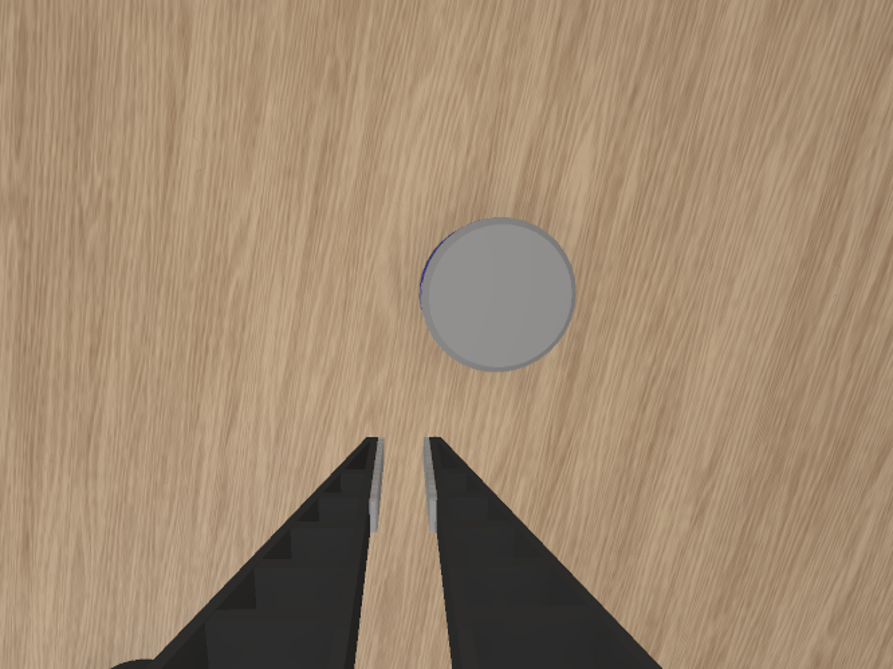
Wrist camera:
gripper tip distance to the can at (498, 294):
10.5 cm.
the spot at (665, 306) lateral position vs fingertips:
16.5 cm to the right.
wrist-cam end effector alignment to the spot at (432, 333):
1.6 cm to the right, 2.7 cm up.
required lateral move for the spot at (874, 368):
Right.
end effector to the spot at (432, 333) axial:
8.1 cm.
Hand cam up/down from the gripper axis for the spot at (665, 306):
Up.
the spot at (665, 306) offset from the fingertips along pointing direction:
11.4 cm.
